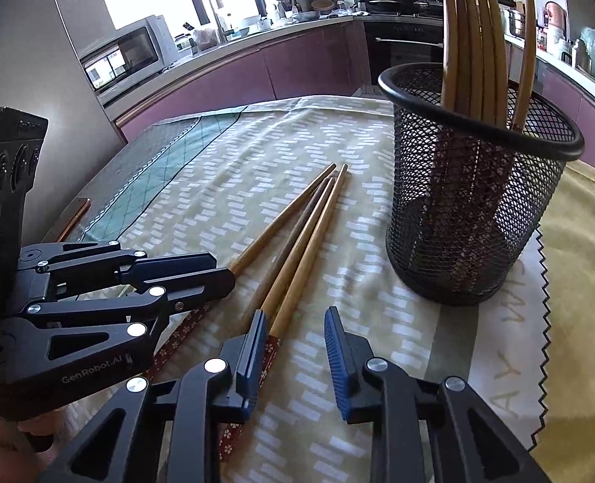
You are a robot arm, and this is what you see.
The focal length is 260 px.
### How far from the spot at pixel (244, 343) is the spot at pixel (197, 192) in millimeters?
179 mm

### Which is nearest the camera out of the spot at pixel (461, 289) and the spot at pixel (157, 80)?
The spot at pixel (461, 289)

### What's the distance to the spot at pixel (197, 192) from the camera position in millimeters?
230 mm

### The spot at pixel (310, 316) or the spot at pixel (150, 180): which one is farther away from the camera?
The spot at pixel (150, 180)

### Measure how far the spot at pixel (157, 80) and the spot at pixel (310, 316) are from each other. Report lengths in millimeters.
810 mm

